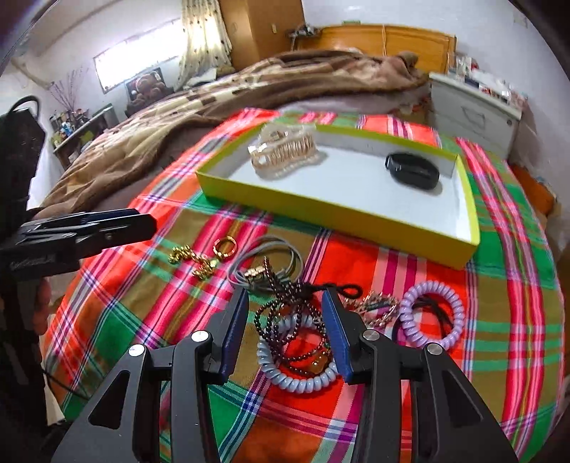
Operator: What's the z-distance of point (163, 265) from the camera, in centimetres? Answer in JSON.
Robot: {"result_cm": 18.5}
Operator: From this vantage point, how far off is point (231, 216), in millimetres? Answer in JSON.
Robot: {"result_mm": 212}
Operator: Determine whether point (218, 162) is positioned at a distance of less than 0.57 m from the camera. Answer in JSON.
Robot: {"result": true}
